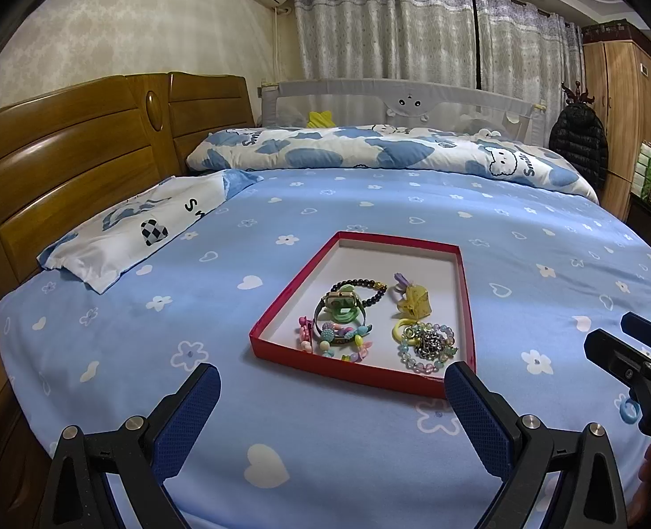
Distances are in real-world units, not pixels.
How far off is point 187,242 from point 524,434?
0.625m

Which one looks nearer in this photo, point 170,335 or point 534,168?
point 170,335

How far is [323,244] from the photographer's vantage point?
1.649 ft

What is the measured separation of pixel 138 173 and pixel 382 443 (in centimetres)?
112.8

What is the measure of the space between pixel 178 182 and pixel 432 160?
3.229 ft

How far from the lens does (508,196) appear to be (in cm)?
78.0

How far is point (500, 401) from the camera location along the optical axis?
6.7cm

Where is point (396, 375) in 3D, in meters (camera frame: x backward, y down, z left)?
(-0.210, 0.092, -0.059)

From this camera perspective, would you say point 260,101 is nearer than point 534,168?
No

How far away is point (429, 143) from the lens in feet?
3.398

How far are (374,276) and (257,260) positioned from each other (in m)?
0.196

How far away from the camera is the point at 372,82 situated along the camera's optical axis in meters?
1.431

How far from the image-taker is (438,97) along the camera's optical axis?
4.508 ft

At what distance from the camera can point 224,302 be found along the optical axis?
0.355 metres

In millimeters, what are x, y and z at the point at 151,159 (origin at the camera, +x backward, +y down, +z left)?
(-891, -439, 702)

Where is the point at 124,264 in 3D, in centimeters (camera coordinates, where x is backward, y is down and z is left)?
(-45.7, -0.8, 41.5)

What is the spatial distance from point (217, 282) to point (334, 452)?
31.0 centimetres

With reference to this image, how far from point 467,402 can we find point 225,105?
5.599 feet

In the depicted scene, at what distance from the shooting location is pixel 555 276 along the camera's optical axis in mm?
370

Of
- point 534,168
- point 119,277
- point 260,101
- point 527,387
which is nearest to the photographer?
point 527,387

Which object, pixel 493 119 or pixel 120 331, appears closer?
pixel 120 331

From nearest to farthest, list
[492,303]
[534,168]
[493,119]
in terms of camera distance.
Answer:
[492,303], [534,168], [493,119]

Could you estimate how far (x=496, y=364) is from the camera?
0.759ft
